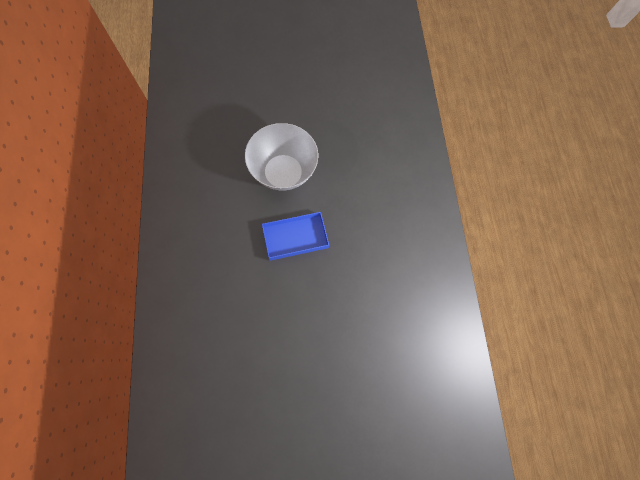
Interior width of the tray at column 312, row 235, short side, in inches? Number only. 2.8
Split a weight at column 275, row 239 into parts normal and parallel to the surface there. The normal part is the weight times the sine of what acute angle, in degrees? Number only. 90
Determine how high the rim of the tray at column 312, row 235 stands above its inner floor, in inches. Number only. 0.7
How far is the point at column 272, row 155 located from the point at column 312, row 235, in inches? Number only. 7.9
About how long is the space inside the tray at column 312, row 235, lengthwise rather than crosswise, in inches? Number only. 4.7
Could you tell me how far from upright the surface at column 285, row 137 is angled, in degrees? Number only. 25
